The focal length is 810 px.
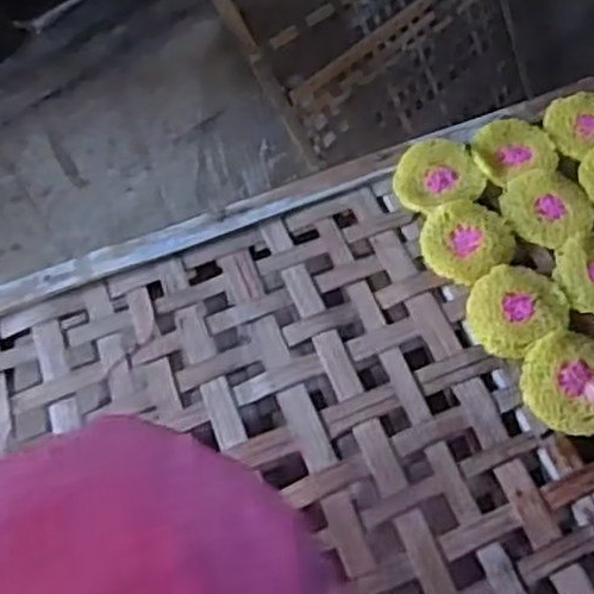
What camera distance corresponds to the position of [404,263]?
0.669 meters

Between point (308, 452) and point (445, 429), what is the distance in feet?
0.320

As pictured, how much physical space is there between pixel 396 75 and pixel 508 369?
3.187ft

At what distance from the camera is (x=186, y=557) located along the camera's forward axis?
1.799ft

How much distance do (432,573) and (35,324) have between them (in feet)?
1.180

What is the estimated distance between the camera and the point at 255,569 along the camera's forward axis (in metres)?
0.550

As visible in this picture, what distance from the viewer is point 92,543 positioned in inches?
21.20

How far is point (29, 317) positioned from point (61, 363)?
52mm

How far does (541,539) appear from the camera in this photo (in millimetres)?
547

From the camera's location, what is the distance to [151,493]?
55.9 centimetres

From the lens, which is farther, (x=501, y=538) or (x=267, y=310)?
(x=267, y=310)

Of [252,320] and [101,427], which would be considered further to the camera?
[252,320]

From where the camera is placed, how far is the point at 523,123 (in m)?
0.715

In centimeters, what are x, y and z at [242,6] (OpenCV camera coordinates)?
(-8.3, -43.8, 121.1)

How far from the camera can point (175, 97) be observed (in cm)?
125.0

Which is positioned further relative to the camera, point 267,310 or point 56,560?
point 267,310

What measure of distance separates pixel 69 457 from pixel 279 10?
0.903m

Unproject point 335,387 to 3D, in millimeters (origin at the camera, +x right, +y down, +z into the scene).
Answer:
(31, 65, 628)

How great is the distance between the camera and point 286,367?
2.094 feet

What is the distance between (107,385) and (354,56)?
907 mm

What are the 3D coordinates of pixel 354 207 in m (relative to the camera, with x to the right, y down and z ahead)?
(0.050, -0.078, 0.709)
